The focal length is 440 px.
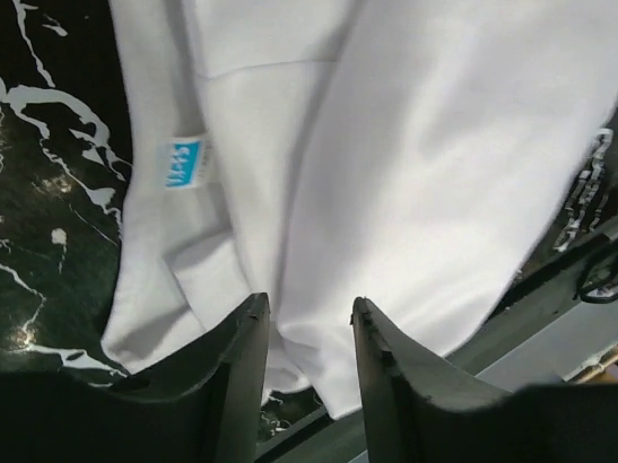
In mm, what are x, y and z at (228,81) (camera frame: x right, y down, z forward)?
(-24, -44, 132)

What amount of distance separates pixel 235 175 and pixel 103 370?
12.0cm

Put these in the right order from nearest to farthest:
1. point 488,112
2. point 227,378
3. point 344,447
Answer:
point 227,378 < point 488,112 < point 344,447

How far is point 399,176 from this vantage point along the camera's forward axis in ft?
0.50

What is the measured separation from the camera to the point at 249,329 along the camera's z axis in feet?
0.36

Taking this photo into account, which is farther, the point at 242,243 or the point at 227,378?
the point at 242,243

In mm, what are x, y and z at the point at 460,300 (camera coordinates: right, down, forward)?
(81, 37, 233)

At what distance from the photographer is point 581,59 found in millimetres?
164

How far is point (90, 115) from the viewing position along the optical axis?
0.439ft

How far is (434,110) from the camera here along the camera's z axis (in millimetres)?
144

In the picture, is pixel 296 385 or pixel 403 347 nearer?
pixel 403 347

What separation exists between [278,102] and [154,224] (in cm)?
6.6

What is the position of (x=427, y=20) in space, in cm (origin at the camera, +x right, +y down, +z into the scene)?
(3.4, -6.0, 12.6)

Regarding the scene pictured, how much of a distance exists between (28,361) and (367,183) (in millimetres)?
154

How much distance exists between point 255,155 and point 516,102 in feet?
0.32

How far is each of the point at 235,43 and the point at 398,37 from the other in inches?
1.86

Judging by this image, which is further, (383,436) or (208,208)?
(208,208)

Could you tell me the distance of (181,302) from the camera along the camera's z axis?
0.653 feet

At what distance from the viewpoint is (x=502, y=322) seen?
435 millimetres

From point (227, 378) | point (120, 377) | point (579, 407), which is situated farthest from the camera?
point (120, 377)

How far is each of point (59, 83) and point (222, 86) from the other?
45 mm

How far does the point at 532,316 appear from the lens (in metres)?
0.47

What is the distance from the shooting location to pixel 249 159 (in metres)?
0.15
